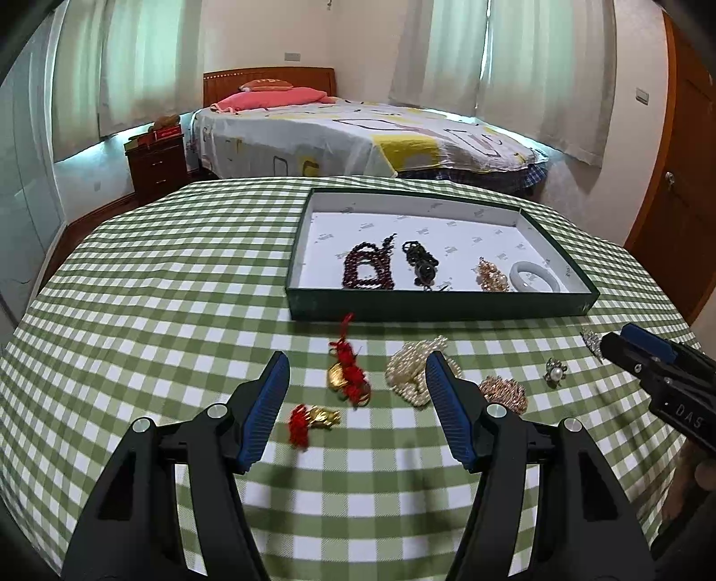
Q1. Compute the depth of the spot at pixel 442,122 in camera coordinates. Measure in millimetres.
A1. 1231 millimetres from the camera.

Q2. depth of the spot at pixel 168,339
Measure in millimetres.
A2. Roughly 188 millimetres from the viewpoint.

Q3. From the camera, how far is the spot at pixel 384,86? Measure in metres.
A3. 1.925 metres, roughly.

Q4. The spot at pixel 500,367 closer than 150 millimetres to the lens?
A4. No.

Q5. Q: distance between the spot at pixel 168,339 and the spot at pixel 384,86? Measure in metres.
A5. I get 2.535 metres.

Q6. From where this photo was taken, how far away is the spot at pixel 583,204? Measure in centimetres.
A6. About 121.8 centimetres from the camera.

